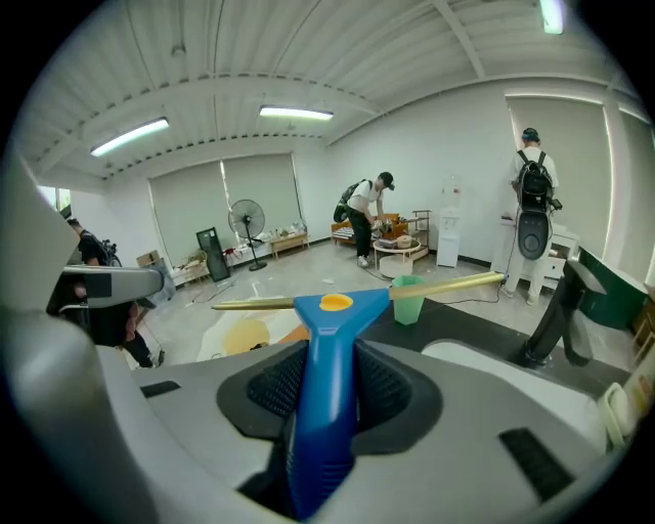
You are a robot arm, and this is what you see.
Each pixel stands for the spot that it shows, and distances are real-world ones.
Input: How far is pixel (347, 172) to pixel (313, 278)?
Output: 307.7 centimeters
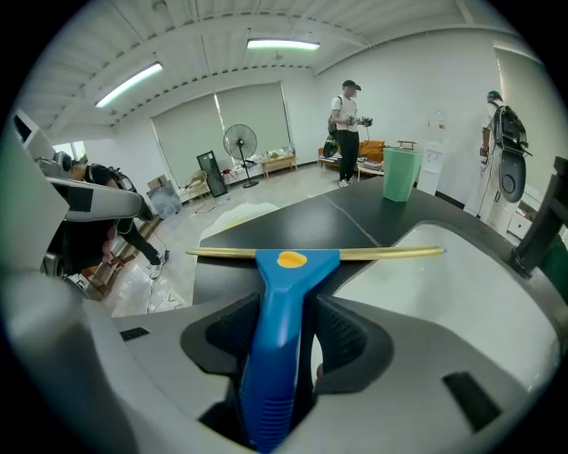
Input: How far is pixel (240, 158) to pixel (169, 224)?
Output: 232.0 centimeters
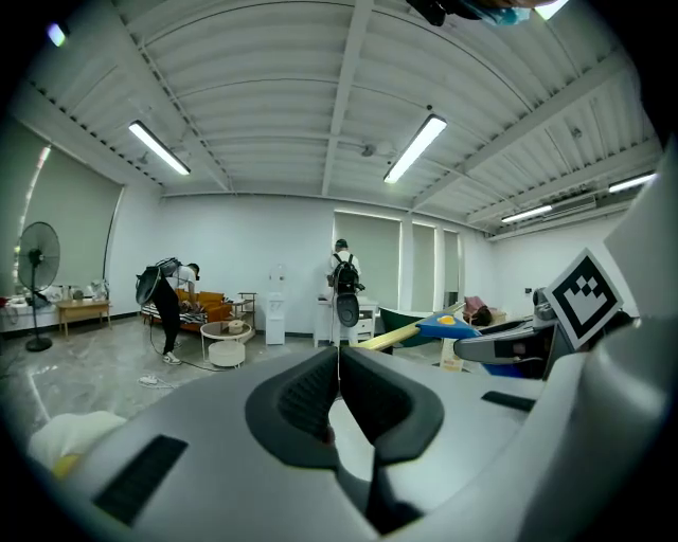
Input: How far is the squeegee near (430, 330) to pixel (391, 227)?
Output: 378.8 centimeters
